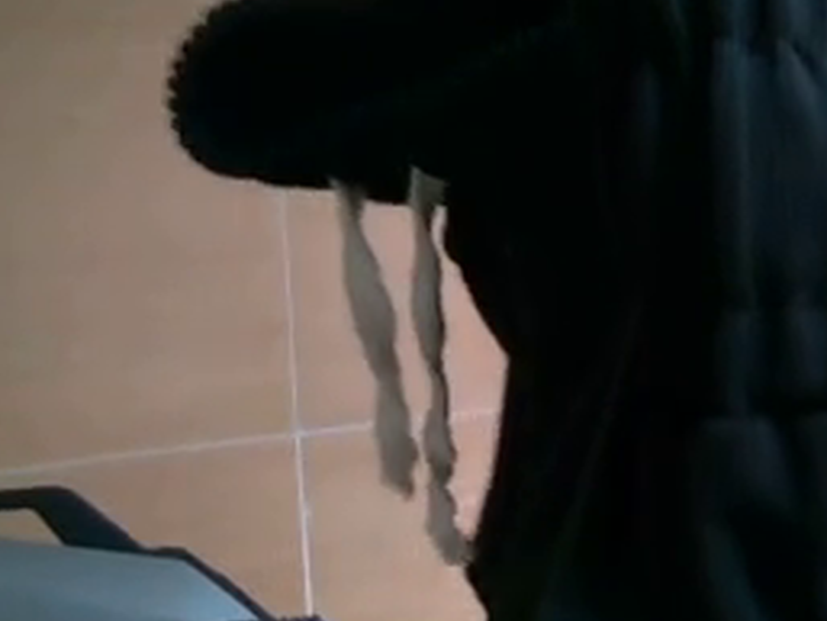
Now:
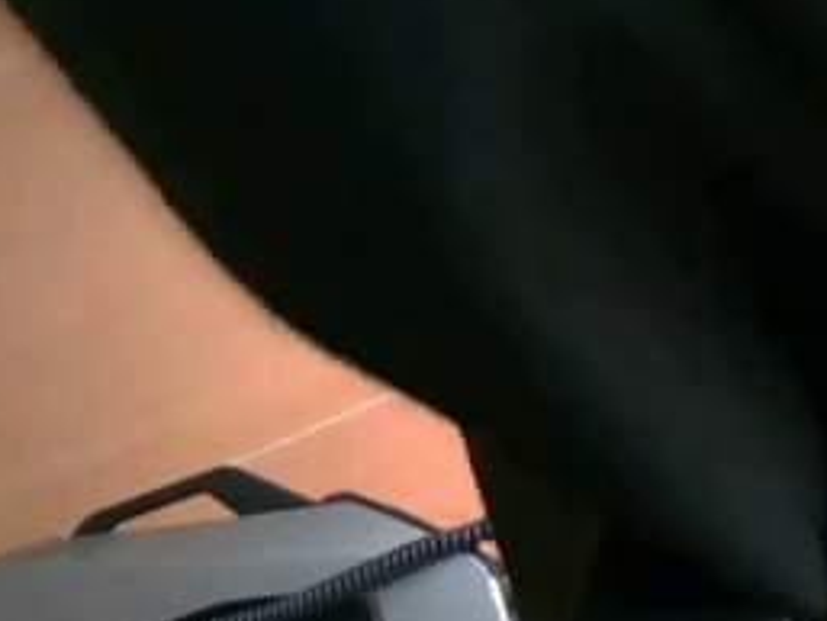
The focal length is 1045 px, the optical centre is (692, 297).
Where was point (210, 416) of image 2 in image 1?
[36, 409]
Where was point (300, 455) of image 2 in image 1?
[121, 476]
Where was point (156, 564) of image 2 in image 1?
out of view
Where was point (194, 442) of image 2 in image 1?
[11, 431]
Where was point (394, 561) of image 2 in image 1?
out of view
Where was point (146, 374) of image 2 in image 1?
out of view
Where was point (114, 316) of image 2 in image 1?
out of view
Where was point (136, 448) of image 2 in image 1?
out of view
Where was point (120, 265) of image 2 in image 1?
out of view
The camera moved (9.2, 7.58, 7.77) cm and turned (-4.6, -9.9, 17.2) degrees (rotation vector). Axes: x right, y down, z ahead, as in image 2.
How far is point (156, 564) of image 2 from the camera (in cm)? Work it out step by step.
Match in image 1: out of view, so can't triangulate
Depth by eye ~ 89.3 cm
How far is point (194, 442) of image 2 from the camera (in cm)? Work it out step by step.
Match in image 1: (11, 431)
Lens distortion: too large to triangulate
Depth by eye ~ 125.7 cm
